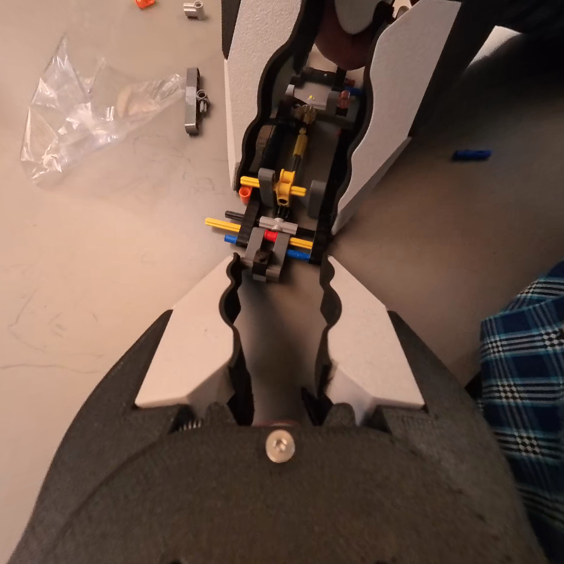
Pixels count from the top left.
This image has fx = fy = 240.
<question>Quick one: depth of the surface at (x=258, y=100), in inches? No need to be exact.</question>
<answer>5 in</answer>
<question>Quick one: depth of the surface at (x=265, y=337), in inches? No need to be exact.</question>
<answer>6 in</answer>
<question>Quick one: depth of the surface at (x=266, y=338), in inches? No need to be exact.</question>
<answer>6 in</answer>
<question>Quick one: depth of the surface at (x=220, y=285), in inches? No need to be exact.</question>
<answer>4 in</answer>
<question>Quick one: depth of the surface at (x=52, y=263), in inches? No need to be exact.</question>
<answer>6 in</answer>
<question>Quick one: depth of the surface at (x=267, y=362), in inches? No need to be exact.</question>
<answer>6 in</answer>
